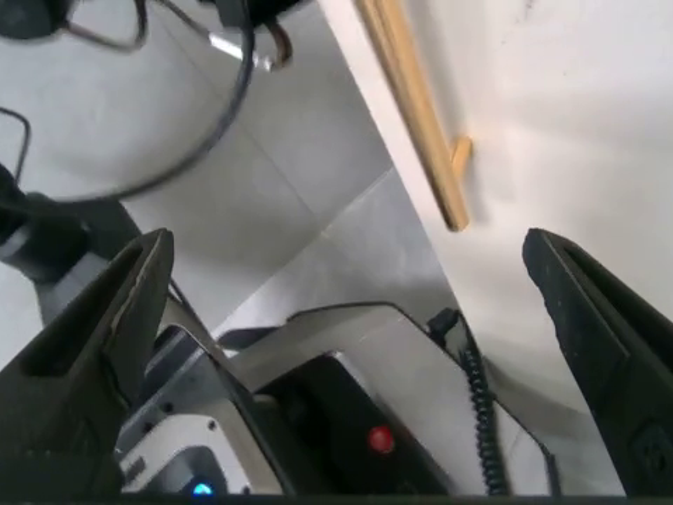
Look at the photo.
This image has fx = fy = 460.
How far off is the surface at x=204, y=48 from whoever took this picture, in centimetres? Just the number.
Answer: 64.8
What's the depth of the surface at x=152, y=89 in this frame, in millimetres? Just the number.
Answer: 631
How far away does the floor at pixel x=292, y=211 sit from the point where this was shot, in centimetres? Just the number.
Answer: 90.8
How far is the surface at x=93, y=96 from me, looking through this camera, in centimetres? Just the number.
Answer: 59.3
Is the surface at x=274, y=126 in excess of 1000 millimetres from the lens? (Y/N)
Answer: N
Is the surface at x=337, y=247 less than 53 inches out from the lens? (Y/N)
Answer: Y
